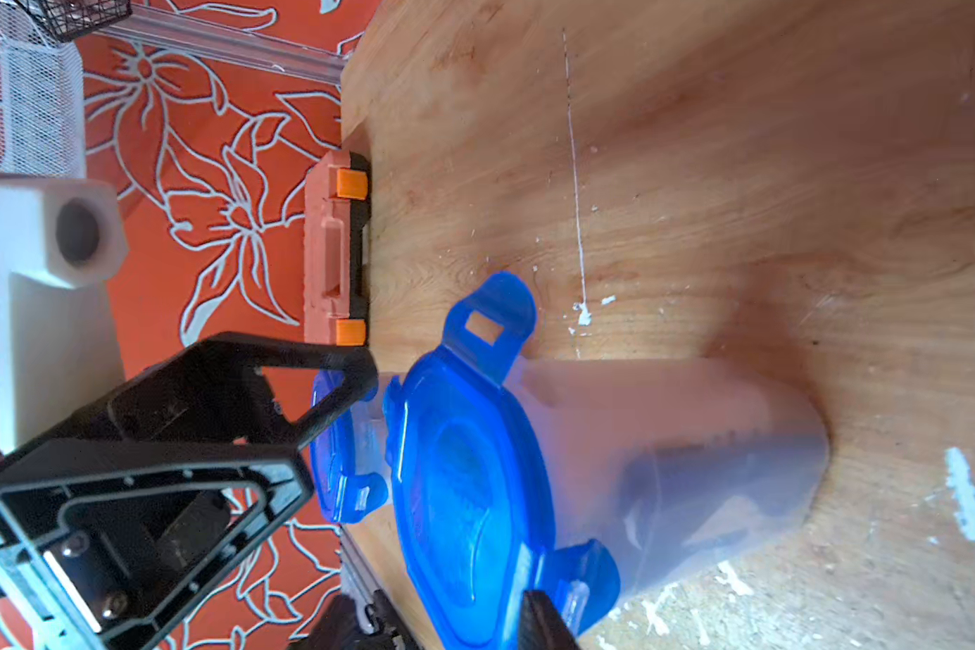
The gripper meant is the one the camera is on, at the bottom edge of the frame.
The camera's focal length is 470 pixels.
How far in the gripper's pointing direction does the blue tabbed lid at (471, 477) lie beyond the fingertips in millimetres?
41 millimetres.

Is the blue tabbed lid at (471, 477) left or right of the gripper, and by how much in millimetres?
8 millimetres right.

